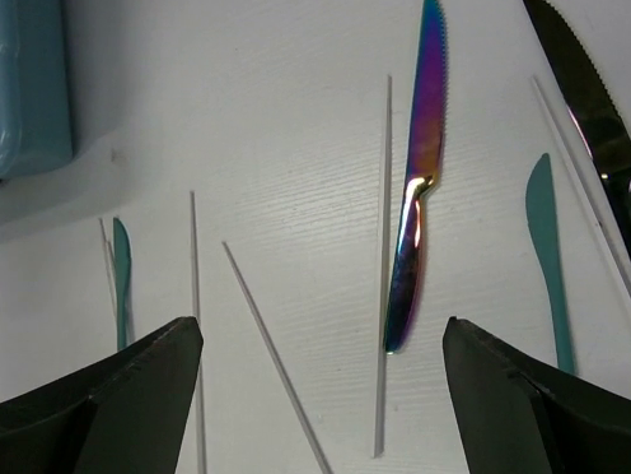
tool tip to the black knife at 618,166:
18.7 cm
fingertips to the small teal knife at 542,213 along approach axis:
10.9 cm
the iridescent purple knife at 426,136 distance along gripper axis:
16.3 cm
